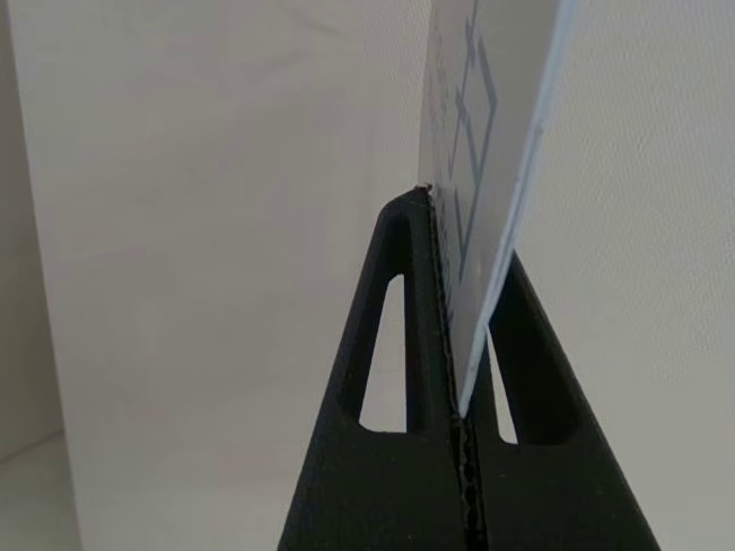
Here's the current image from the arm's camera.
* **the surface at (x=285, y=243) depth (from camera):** 311 millimetres
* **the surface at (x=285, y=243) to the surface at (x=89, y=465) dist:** 341 millimetres
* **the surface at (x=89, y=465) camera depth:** 556 millimetres
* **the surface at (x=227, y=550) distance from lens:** 483 millimetres
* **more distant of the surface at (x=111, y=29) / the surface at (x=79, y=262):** the surface at (x=79, y=262)
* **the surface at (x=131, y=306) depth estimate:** 410 millimetres
